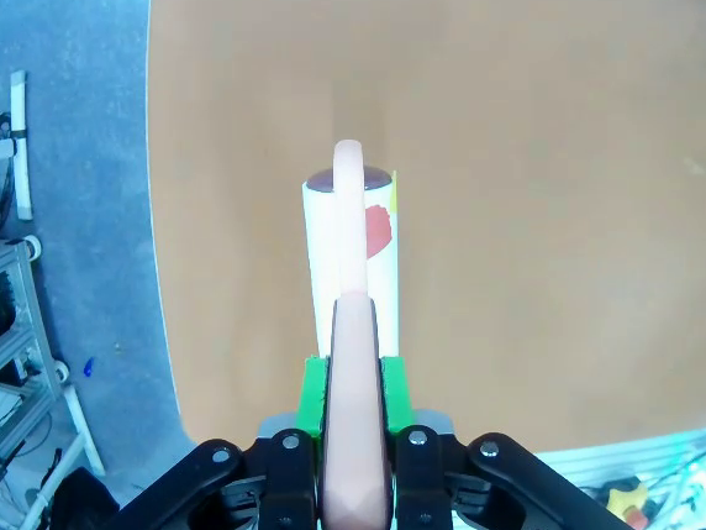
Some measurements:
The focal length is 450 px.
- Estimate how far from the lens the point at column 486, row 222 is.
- 41.4cm
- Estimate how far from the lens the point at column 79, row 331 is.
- 138.4cm
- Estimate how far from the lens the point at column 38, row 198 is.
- 122.1cm
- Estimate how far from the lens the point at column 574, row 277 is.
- 43.1cm
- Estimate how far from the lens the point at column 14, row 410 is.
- 122.4cm
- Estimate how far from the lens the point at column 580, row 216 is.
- 41.0cm
